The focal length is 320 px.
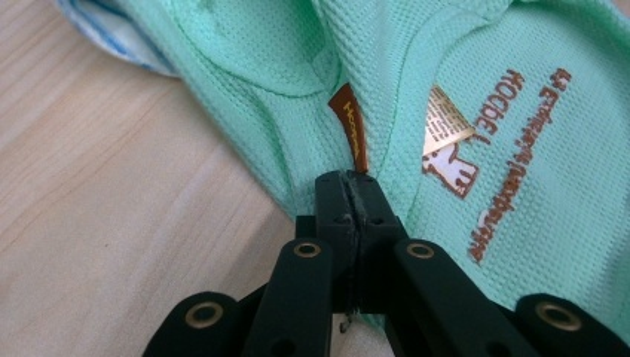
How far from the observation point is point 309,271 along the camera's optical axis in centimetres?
6.3

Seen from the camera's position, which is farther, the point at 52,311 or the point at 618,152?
the point at 618,152

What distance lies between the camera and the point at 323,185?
9.0 centimetres

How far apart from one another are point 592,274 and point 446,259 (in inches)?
2.58

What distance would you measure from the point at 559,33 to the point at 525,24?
0.016 m

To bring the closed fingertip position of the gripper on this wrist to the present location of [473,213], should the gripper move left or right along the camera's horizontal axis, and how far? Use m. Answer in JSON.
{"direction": "right", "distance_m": 0.039}

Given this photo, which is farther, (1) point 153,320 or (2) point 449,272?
(1) point 153,320

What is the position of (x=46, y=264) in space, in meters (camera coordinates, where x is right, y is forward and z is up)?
(-0.084, 0.100, -0.027)

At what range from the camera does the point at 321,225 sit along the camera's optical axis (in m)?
0.074

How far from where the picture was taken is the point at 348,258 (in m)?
0.075

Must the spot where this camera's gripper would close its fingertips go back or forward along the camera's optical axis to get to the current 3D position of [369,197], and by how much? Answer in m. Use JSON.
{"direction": "back", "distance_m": 0.028}

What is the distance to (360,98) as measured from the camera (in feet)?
0.308

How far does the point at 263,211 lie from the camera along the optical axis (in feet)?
0.354

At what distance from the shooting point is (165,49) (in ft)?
0.331

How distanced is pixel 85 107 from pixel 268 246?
85 millimetres

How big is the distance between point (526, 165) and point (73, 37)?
0.577ft

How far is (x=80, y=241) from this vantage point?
0.103 meters

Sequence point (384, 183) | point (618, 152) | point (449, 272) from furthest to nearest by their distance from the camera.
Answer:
point (618, 152)
point (384, 183)
point (449, 272)

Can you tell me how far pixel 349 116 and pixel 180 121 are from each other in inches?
2.56

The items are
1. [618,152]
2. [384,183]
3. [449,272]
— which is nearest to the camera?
[449,272]

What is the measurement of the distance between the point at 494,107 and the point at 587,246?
5.4 cm

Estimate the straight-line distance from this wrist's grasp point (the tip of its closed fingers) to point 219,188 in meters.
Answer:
0.044

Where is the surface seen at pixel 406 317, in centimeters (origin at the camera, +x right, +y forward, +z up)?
(2.0, 6.8, -2.9)

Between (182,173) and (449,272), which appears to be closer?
(449,272)

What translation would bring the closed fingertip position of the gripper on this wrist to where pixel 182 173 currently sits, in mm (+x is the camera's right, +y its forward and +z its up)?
(-57, 1, 8)

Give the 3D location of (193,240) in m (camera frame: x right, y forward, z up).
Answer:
(-0.040, 0.106, -0.021)

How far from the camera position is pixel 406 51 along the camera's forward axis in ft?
0.366
